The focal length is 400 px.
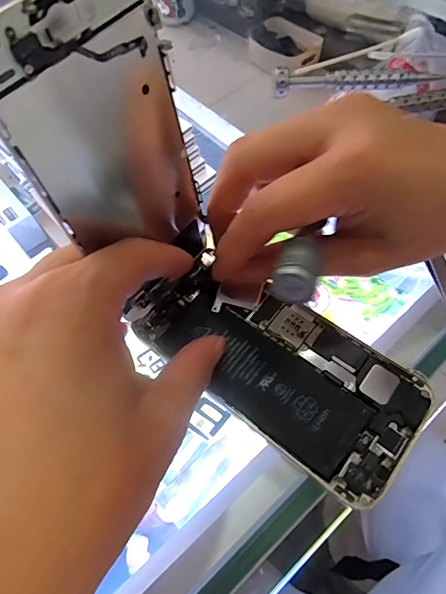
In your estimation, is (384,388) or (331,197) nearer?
(331,197)

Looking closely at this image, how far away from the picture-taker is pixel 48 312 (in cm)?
10.4

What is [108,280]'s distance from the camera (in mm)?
117

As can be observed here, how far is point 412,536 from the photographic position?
1.648 feet

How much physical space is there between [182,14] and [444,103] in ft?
6.730

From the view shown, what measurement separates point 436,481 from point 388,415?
494 mm

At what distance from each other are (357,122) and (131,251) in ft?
0.295

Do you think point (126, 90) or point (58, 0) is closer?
point (58, 0)

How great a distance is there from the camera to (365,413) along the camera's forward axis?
0.163 meters

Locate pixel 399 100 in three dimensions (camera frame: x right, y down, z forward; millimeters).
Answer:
(104, -117, 245)

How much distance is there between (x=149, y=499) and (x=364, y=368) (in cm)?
10.4

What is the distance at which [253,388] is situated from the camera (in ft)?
0.558

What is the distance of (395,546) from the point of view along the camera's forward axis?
503mm

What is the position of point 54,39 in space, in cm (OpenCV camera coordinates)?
(-4.2, -6.4, 9.9)

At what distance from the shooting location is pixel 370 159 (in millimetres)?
136

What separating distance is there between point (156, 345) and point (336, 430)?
0.083 m

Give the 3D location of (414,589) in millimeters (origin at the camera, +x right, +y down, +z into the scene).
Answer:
(112, 171, 240)

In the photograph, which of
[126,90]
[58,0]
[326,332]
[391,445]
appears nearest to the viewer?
[58,0]

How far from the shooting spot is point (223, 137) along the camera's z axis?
0.688 meters

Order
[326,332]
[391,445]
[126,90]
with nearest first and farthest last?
[126,90]
[391,445]
[326,332]

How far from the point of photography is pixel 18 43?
9.3 centimetres

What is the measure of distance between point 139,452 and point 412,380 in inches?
4.55

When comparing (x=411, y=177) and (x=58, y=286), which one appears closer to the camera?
(x=58, y=286)
